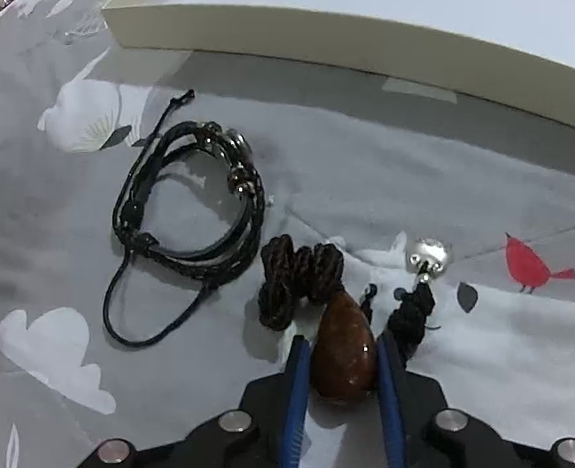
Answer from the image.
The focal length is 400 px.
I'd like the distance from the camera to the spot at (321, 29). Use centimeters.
16.8 centimeters.
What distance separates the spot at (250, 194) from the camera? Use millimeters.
151 millimeters.
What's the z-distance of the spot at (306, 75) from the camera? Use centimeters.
18.8 centimeters.
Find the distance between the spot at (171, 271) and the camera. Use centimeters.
15.2 centimeters.
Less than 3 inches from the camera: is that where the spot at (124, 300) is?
No.
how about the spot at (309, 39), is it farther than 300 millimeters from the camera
No.
